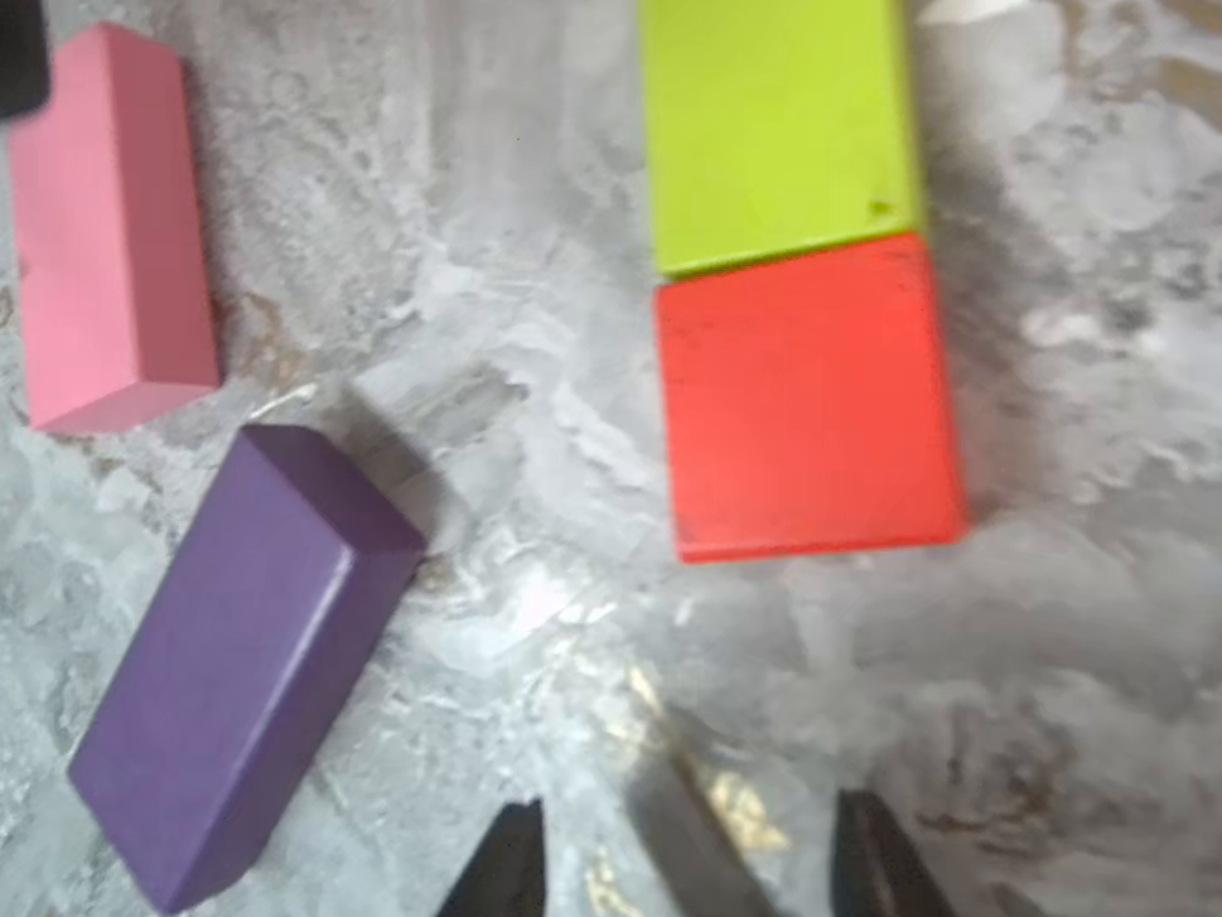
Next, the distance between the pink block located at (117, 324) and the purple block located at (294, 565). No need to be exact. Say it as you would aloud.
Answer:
fifty-one millimetres
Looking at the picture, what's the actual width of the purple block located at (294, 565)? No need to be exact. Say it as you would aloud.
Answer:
thirty-one millimetres
